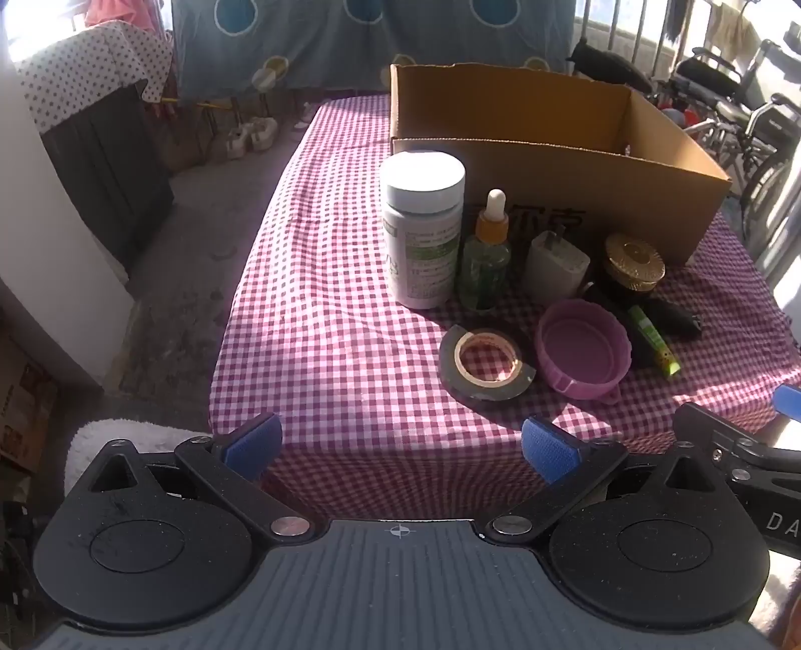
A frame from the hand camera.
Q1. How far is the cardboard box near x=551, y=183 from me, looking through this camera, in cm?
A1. The cardboard box near x=551, y=183 sits about 23.4 cm away.

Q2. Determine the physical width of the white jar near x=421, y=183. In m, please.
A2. My estimate is 0.046 m.

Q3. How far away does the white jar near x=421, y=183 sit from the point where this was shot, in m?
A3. Around 0.190 m.

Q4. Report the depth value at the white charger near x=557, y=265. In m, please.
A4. Estimated at 0.232 m.

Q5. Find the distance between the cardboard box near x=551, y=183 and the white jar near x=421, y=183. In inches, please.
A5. Straight line: 4.2 in.

